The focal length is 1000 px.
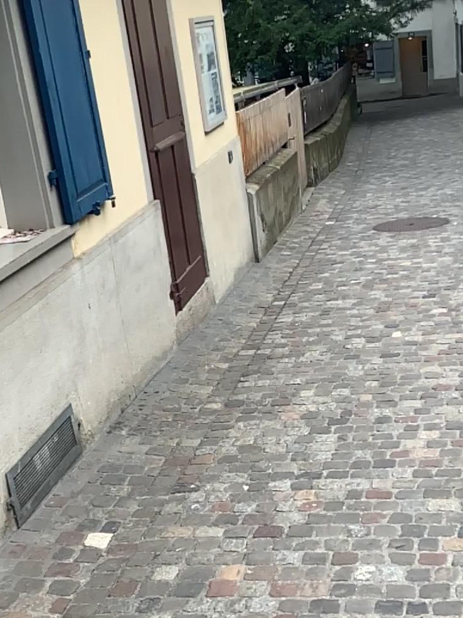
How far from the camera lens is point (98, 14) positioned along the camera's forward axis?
5.03 metres

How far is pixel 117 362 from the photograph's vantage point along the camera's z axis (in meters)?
4.85

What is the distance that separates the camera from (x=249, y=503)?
3.70 metres

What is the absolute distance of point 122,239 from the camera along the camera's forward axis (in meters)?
5.05

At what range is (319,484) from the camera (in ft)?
12.4

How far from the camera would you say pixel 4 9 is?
4053 millimetres

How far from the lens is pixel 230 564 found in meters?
3.25

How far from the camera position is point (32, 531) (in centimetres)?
364

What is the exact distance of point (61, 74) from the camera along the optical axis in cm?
451
